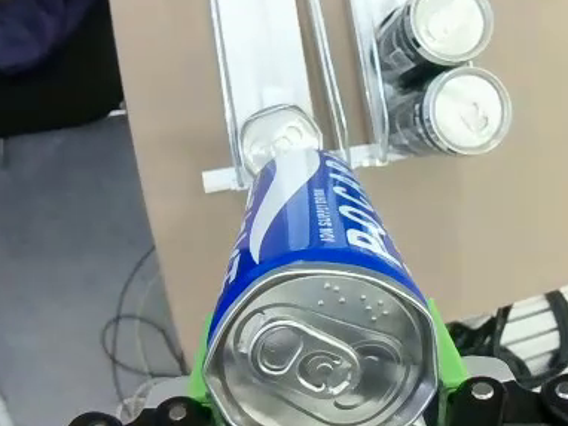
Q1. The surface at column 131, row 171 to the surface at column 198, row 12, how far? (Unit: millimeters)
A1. roughly 981 millimeters

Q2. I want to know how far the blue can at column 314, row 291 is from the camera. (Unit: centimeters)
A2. roughly 11.9 centimeters

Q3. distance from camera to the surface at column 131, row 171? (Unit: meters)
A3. roughly 1.364 meters

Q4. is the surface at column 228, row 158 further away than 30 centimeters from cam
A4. yes

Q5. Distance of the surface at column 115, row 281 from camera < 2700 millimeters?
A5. yes

